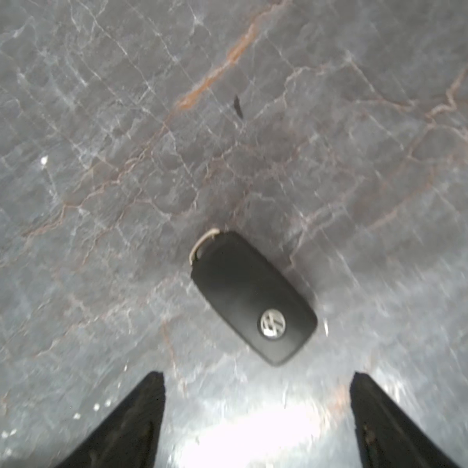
what's the side-to-side gap from the fingers to the black car key at 252,295
Give it in inches. Just the number. Positive means right.

-0.2

Gripper frame: the black car key at 252,295's up/down offset from the tool axis? Give it in inches. Just the number. Count up as positive.

+0.4

Along the approach vector, what's the offset from the TCP to the black car key at 252,295? Give it in inches. Just the number.

1.4

